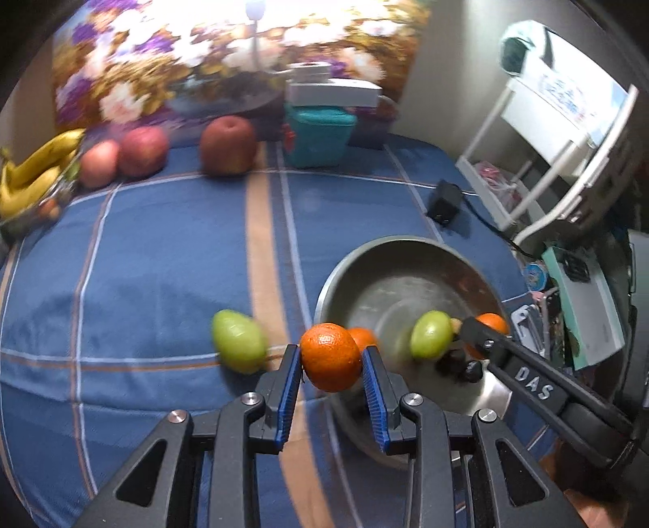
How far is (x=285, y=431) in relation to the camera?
2.74 inches

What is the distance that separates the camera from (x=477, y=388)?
0.223 meters

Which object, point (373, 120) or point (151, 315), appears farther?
point (373, 120)

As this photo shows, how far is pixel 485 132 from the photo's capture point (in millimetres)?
407

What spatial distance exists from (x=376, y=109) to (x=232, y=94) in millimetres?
223

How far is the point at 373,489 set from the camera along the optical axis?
158 mm

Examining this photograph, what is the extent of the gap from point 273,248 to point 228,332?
102 mm

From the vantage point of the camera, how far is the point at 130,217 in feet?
0.703

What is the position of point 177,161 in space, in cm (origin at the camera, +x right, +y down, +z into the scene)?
(-21.1, -17.4, 27.1)

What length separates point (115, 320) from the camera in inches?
6.57

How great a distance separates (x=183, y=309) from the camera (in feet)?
0.625

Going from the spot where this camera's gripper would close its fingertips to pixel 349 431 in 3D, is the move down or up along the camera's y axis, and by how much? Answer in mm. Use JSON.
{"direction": "down", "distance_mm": 66}

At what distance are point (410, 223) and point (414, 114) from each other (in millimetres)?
303

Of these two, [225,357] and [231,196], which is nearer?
[225,357]

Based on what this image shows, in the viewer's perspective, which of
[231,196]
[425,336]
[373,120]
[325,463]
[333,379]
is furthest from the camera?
[373,120]

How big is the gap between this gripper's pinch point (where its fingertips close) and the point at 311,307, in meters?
0.094

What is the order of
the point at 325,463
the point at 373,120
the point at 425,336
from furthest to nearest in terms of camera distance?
the point at 373,120, the point at 425,336, the point at 325,463

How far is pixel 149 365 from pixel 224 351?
0.078m

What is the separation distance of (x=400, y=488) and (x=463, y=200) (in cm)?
44.1

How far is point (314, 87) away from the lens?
0.225 m

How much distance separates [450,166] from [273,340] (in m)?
0.500

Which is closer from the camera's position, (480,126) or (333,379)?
(333,379)

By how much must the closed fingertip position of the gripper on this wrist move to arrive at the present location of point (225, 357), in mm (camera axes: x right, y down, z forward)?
(-74, 16, 33)

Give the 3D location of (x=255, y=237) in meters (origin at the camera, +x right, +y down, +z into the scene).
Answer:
(-0.073, -0.049, 0.239)

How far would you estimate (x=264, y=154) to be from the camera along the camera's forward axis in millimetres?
312

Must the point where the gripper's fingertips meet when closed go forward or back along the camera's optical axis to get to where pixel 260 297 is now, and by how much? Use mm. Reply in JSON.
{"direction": "forward", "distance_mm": 83}

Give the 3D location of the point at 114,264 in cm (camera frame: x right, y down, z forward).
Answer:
(-22.1, -2.2, 18.8)
